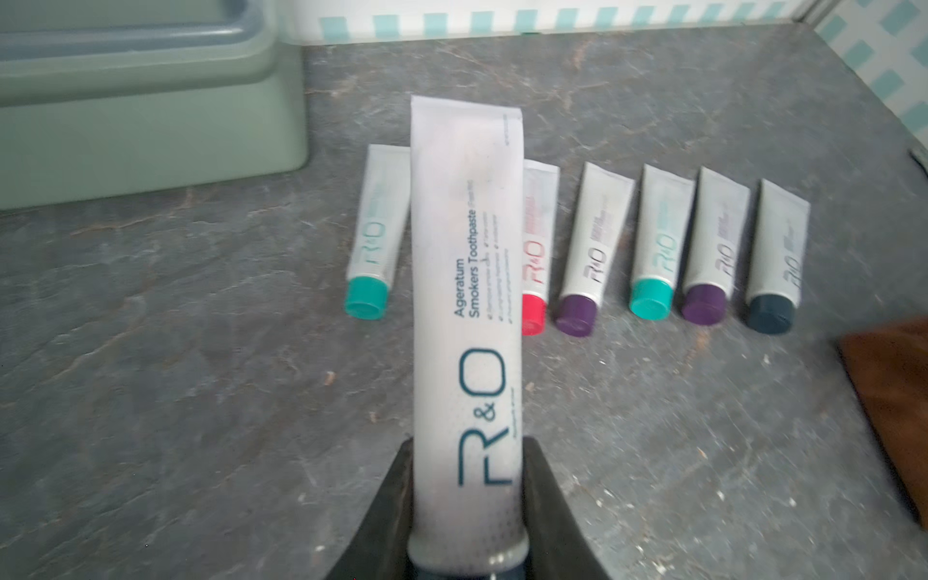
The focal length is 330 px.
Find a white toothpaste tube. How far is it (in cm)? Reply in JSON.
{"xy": [469, 538], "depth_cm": 7.0}
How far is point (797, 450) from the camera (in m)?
0.23
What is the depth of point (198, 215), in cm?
25.5
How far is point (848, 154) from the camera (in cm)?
36.7
